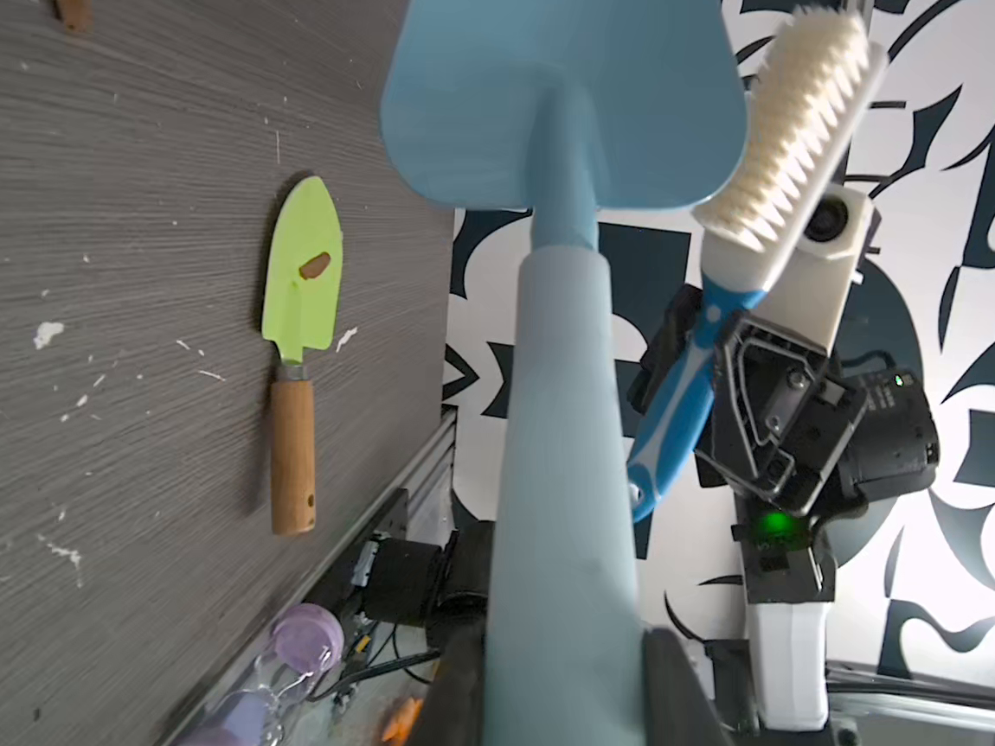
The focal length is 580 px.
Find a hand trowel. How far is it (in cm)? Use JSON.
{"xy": [303, 272], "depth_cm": 35.2}
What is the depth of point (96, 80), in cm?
20.4
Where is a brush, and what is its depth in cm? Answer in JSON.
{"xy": [822, 73], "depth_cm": 19.3}
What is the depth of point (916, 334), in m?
0.719
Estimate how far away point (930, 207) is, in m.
0.695
